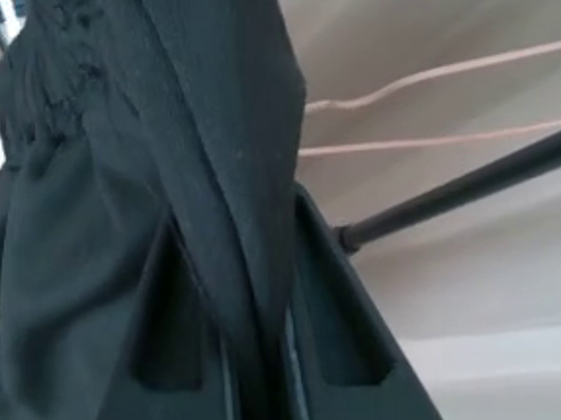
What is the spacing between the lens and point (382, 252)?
3.412ft

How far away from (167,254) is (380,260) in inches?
37.71

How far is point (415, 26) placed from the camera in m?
0.79

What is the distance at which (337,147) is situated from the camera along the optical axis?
3.159ft

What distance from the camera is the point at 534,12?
25.75 inches

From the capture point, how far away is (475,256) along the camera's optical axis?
0.86m

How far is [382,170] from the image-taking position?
2.822ft

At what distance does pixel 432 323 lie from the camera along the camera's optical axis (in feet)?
2.98

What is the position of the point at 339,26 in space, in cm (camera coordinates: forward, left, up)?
(80.6, -6.9, 22.9)

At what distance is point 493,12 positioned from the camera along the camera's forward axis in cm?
70.1

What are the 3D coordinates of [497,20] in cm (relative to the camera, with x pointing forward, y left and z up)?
(69.7, -22.2, 19.8)

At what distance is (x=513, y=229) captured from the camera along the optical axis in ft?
2.64

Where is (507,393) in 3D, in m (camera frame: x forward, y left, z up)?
(0.882, -0.296, -0.246)

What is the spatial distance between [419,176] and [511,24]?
21.0cm

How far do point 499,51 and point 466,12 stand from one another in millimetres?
71
